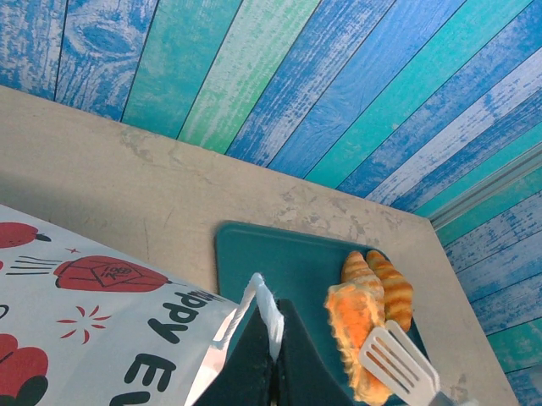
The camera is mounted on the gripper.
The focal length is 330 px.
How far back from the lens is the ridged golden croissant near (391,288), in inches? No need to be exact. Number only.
22
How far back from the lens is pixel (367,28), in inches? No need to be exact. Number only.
19
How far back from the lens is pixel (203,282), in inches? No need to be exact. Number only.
17
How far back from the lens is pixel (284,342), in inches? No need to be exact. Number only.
3
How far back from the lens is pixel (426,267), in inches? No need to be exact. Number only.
30
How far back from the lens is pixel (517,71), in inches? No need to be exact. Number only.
23
